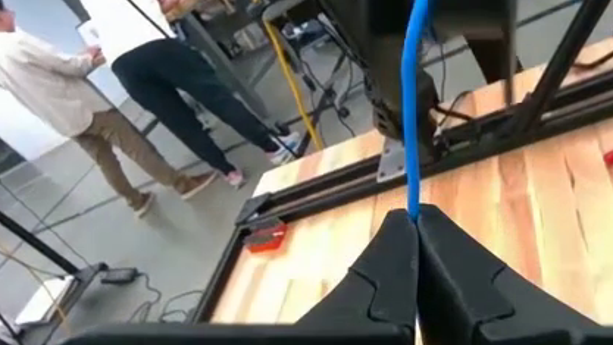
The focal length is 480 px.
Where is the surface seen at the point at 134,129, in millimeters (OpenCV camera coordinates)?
(-1117, -287, 3304)

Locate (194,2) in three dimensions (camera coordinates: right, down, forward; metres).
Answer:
(-0.633, -0.983, 2.793)

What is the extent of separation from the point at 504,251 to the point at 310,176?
1.414ft

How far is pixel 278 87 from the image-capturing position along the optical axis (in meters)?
3.436

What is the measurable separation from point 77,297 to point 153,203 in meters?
0.877

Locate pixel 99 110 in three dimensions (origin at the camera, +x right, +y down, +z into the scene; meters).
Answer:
(-1.273, -0.390, 3.137)

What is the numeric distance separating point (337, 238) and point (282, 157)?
7.383 ft

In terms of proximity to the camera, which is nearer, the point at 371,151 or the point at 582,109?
the point at 582,109

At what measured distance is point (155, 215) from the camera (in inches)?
134.53

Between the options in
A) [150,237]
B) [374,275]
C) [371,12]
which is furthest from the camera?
[150,237]

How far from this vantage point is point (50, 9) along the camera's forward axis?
4.921 meters

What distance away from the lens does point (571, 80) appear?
24.21 inches

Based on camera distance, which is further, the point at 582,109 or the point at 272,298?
the point at 272,298

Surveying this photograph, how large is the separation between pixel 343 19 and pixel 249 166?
2.583m

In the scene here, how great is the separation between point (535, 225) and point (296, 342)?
52.6cm

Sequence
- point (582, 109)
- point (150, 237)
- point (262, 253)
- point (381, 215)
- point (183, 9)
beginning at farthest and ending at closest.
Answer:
point (150, 237)
point (183, 9)
point (262, 253)
point (381, 215)
point (582, 109)

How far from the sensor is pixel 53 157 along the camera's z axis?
5.180m

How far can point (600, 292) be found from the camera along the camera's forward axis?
0.401 metres

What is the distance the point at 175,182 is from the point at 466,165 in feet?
9.691

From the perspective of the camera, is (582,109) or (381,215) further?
(381,215)

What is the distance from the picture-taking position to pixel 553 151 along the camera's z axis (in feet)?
1.806

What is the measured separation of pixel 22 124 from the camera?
5002 mm

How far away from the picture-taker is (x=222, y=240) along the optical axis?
8.546ft
